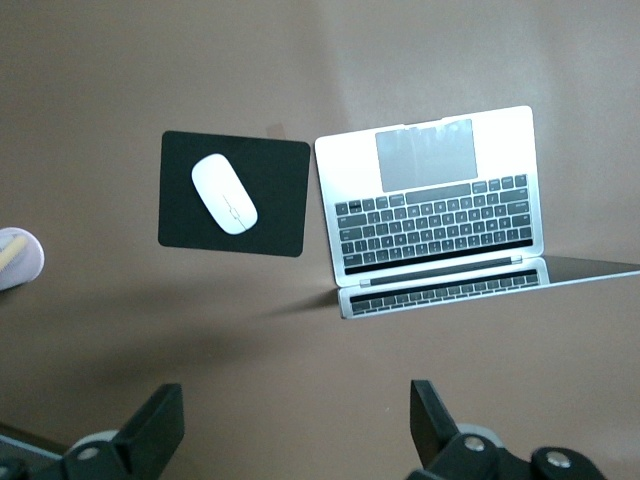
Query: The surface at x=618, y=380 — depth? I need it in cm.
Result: About 58.3 cm from the camera.
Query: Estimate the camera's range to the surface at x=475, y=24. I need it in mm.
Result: The camera is 521 mm from the surface at x=475, y=24.
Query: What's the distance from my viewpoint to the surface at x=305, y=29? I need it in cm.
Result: 52.0 cm or so.
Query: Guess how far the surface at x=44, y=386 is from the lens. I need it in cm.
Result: Looks like 57.5 cm.
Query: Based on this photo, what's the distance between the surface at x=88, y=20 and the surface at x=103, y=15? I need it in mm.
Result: Straight line: 21 mm.
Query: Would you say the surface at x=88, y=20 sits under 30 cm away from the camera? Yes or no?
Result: No.
